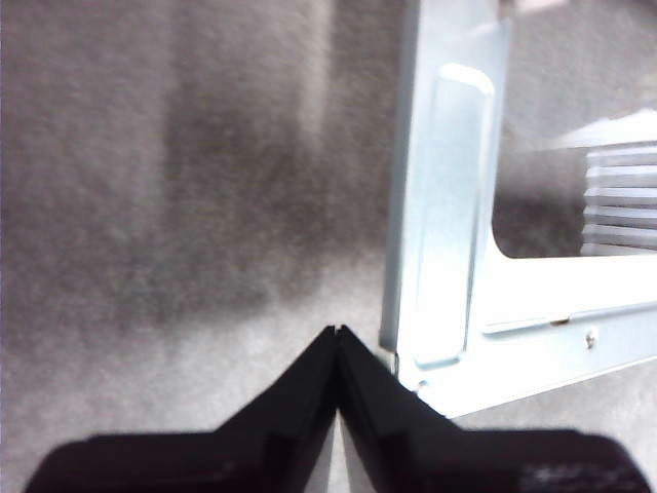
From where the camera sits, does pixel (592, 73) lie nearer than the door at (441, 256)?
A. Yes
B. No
B

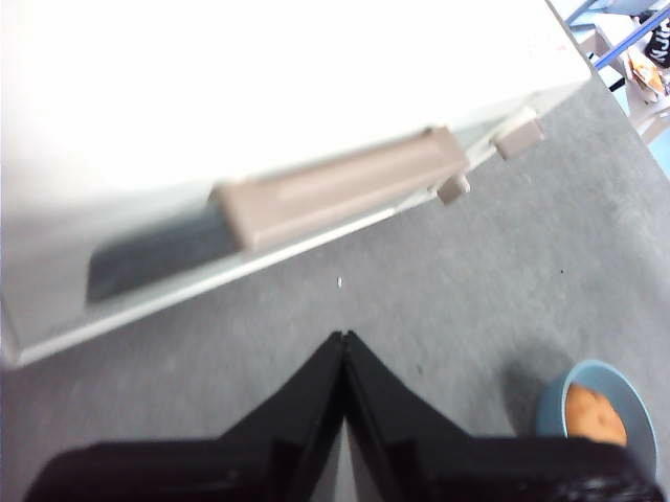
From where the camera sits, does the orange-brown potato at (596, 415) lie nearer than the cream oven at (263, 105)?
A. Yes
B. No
B

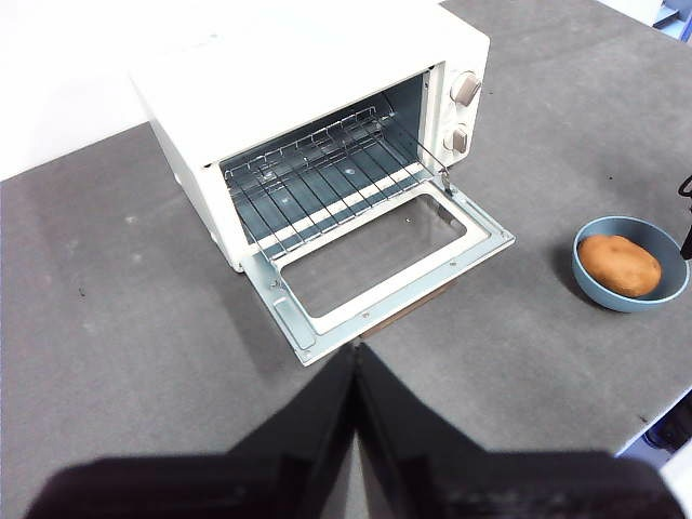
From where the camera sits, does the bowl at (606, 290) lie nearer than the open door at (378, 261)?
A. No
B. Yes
B

